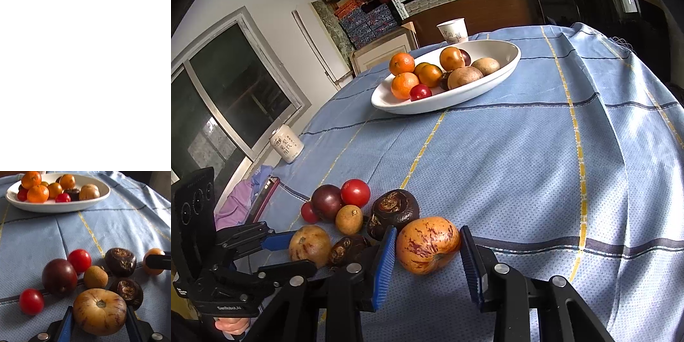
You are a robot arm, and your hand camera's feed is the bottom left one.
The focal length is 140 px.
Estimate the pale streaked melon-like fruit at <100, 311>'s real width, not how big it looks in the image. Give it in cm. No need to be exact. About 4 cm.
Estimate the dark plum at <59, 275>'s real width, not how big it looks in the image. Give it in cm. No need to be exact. About 4 cm.
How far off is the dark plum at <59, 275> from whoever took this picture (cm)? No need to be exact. About 13 cm.
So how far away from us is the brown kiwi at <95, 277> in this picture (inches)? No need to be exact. About 6 in.
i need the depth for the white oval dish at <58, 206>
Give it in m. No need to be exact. About 0.21 m.
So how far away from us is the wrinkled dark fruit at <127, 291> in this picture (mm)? About 147 mm.
